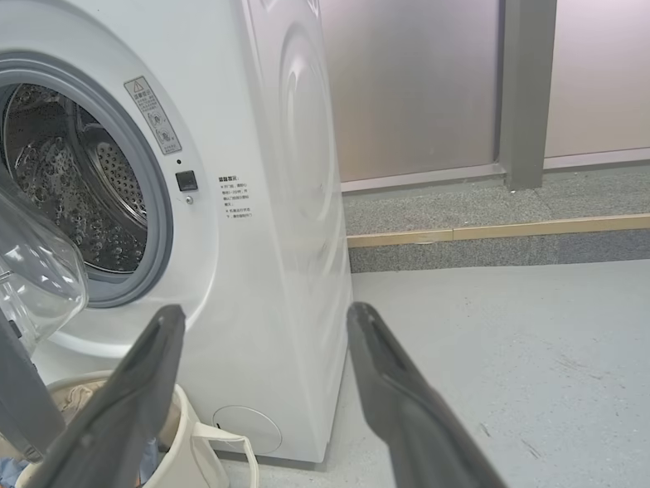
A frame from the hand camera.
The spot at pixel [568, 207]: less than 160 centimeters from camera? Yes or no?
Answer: yes
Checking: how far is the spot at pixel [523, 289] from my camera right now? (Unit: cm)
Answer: Close to 102.0 centimeters.
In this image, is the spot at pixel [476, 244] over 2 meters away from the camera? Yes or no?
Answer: no
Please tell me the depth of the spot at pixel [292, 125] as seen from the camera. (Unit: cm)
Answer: It's roughly 51.7 centimeters from the lens.
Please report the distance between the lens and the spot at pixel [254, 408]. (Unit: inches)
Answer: The camera is 22.6 inches from the spot at pixel [254, 408].
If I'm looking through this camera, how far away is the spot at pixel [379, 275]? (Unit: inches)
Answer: I'd say 45.4 inches.
